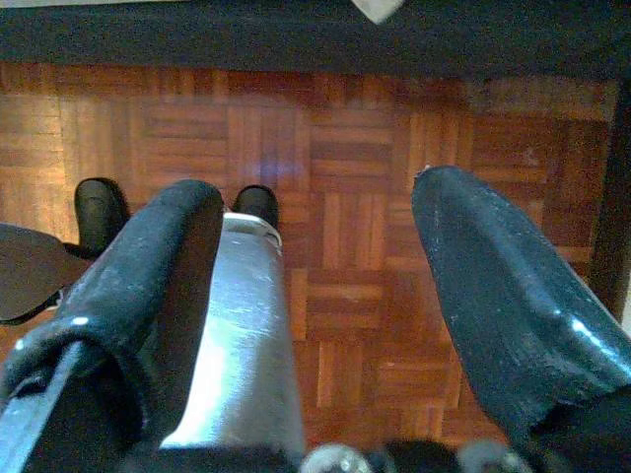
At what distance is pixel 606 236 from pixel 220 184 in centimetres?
64.9

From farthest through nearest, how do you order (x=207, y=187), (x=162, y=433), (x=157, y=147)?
(x=157, y=147), (x=207, y=187), (x=162, y=433)

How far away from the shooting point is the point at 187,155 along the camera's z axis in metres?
0.611

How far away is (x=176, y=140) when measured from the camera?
60.5 cm

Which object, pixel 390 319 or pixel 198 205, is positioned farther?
pixel 390 319

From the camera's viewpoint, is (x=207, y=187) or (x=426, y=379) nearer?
(x=207, y=187)

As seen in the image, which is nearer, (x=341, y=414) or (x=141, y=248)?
(x=141, y=248)

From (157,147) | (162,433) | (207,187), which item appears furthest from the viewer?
(157,147)

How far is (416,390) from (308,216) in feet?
1.232

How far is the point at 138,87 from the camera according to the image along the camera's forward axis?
23.01 inches

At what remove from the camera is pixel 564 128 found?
63.7 centimetres

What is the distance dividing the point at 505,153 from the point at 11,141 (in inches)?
30.32

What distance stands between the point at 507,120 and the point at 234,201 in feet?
1.491

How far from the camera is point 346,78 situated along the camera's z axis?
601 mm

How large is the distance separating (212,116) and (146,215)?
1.878ft

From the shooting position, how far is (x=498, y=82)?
613 mm

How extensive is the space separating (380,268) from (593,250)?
380 mm

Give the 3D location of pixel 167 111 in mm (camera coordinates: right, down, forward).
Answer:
(-225, -182, 594)

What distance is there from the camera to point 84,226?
23.34 inches

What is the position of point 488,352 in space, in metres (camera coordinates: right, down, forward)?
(0.028, 0.020, 0.065)

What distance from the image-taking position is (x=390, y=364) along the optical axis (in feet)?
2.304

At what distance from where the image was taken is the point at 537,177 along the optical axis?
2.148 ft

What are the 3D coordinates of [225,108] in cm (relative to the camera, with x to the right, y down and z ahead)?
(-13.8, -18.8, 59.8)
